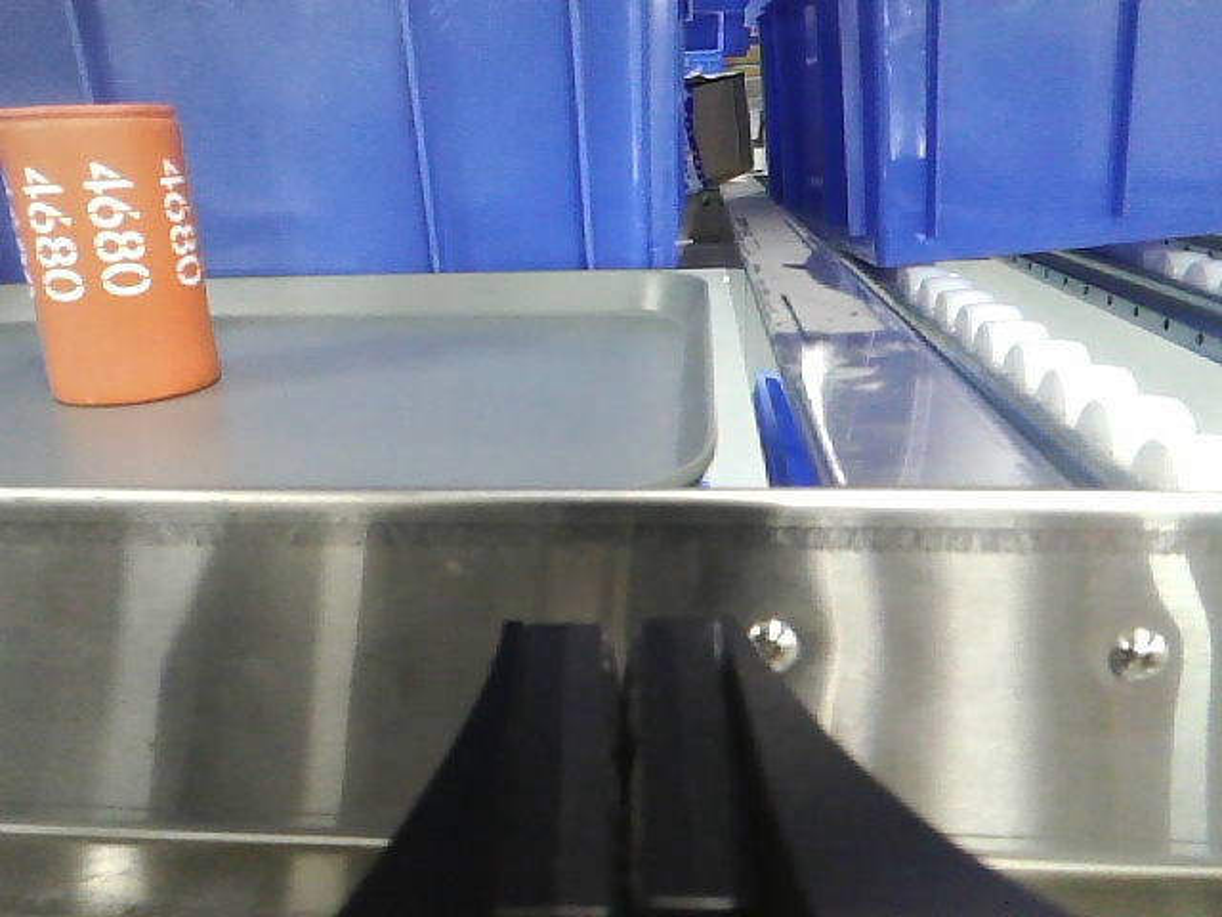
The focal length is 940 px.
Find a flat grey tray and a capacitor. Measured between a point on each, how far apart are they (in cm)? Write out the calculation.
Flat grey tray: at (480, 383), depth ≈ 30.3 cm
Capacitor: at (113, 255), depth ≈ 26.1 cm
Difference in the image plane ≈ 10.0 cm
Depth difference = 30.3 - 26.1 = 4.2 cm
Total distance = sqrt(difference in the image plane^2 + depth difference^2) = sqrt(10.0^2 + 4.2^2) = 10.8 cm
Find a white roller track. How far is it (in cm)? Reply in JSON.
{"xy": [1070, 383], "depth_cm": 28.9}
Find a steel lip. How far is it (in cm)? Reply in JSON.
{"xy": [289, 652], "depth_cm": 17.1}
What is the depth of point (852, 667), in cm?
16.1
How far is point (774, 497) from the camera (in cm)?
15.6
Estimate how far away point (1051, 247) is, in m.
0.51
